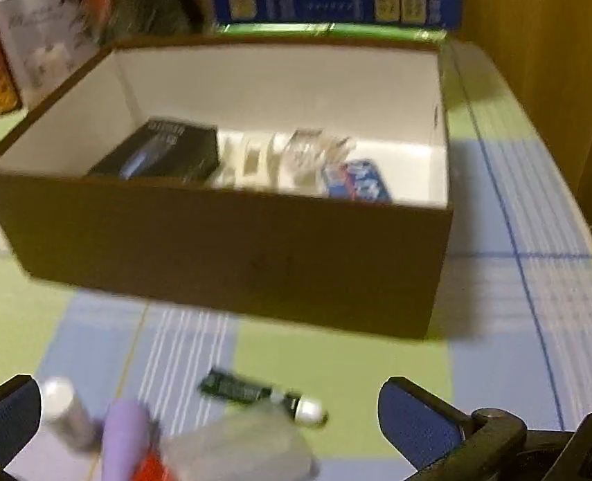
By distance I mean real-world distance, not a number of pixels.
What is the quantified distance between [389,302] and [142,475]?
185 mm

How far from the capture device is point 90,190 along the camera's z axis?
320 mm

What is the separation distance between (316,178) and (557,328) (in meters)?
0.243

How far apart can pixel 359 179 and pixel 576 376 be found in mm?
238

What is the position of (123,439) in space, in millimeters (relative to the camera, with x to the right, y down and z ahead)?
(-96, 115, 270)

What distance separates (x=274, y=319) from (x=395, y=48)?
275mm

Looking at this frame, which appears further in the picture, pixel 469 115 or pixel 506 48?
pixel 506 48

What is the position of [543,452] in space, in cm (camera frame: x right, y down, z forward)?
(4.7, 3.8, 8.2)

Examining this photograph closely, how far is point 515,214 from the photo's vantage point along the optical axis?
449 mm

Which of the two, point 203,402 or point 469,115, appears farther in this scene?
point 469,115

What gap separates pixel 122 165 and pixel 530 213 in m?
0.378

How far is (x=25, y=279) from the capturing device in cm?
41.6

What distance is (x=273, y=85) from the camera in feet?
1.677

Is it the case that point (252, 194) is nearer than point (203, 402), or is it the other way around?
point (252, 194)

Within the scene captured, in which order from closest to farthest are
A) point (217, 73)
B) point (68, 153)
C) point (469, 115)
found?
point (68, 153)
point (217, 73)
point (469, 115)

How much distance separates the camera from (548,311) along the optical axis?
36.6 cm

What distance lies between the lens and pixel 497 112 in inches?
22.92

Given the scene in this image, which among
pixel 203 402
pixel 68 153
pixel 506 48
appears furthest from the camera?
pixel 506 48

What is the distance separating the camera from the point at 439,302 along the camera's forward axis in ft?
1.248

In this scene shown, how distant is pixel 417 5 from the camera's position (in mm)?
509

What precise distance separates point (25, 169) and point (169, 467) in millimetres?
292

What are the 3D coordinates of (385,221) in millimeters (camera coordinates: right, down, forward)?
(50, -10, 287)

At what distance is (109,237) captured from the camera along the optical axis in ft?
1.147
